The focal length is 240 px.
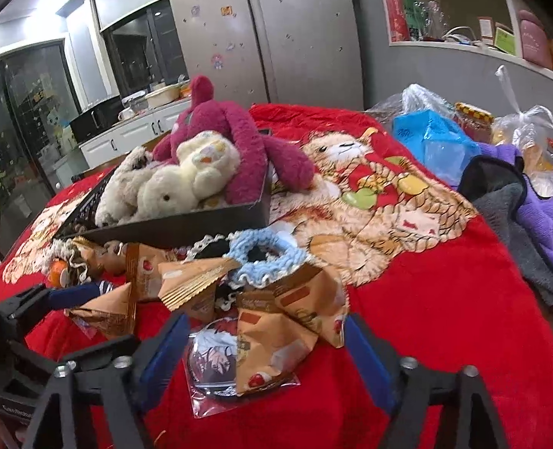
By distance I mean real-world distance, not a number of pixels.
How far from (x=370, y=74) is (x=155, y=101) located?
5.015 feet

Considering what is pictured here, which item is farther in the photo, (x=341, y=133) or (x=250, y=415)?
(x=341, y=133)

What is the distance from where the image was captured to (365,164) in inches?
10.27

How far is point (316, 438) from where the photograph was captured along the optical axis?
0.082 metres

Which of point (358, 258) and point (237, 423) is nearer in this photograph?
point (237, 423)

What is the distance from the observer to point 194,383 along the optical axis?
0.367 ft

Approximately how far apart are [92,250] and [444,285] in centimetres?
33.1

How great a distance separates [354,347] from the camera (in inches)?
3.61

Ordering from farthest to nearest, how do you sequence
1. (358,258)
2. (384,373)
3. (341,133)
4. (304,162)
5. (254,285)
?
(341,133)
(304,162)
(358,258)
(254,285)
(384,373)

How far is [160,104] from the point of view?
152.1 cm

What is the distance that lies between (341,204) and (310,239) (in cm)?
5.9

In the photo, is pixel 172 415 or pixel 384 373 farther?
pixel 172 415

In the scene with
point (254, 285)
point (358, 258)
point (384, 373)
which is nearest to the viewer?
point (384, 373)

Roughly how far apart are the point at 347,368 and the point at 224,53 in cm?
130.6

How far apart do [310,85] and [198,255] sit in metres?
1.188

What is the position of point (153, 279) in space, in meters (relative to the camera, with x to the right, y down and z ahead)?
(-0.094, 0.041, 0.160)

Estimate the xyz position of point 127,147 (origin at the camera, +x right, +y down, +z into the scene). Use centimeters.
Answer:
(-122.3, -67.5, 161.7)

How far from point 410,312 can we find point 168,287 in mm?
152

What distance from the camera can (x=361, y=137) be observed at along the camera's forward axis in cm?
35.4

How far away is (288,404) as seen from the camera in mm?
100

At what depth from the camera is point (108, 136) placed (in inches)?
59.92

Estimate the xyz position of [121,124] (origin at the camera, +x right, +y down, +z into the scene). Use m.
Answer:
(-1.234, -0.856, 1.488)

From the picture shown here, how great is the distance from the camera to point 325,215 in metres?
0.221
